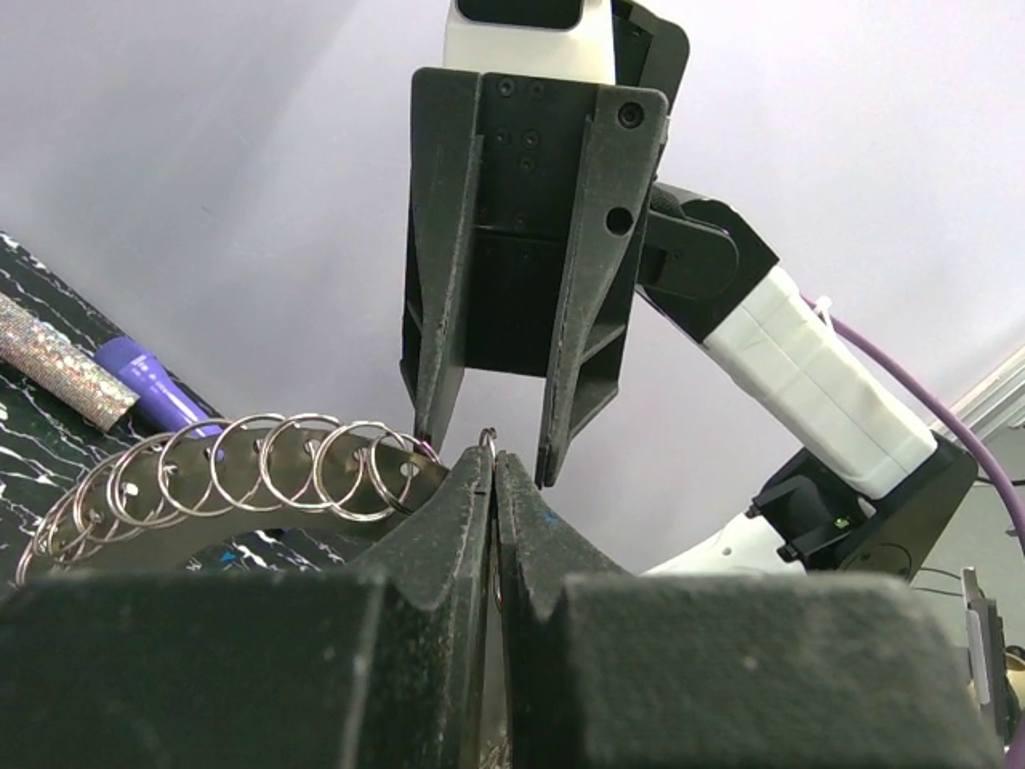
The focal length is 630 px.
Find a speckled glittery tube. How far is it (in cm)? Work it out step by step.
Position in the image: (34, 348)
Opposite edges: (42, 385), (70, 345)
Apparent size = √((70 - 42)² + (385 - 345)²) = 49 px
Actual size ≈ 3.8 cm
Distance = focal length · actual size / apparent size = 630 · 3.8 / 49 = 48.9 cm
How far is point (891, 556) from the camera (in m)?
0.389
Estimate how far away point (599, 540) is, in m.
0.091
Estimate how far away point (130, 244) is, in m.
0.659
